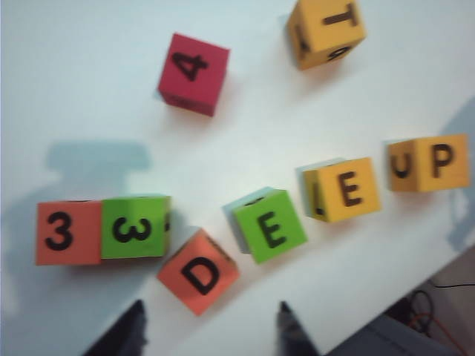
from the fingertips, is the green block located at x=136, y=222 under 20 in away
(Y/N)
Y.
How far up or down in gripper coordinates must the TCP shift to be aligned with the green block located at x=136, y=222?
3.5 in down.
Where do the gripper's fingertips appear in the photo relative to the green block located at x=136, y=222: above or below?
Below.
